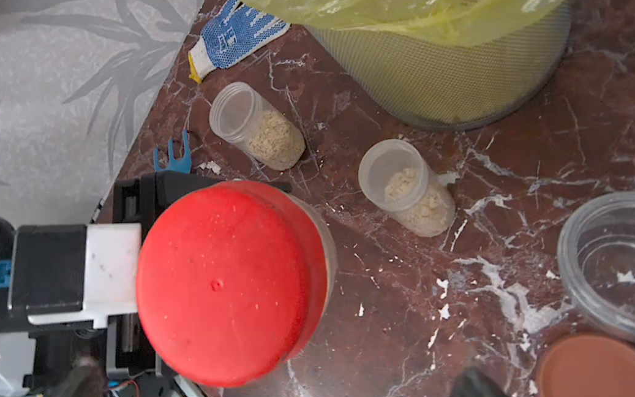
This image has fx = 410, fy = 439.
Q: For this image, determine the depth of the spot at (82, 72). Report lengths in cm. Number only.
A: 69.3
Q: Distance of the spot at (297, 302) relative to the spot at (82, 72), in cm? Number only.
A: 73.9
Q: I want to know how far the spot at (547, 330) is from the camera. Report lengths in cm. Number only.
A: 38.7
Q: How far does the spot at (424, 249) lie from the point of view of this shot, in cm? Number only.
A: 44.6
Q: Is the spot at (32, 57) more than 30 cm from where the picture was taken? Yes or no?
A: Yes
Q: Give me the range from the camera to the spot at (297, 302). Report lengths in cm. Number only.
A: 14.1
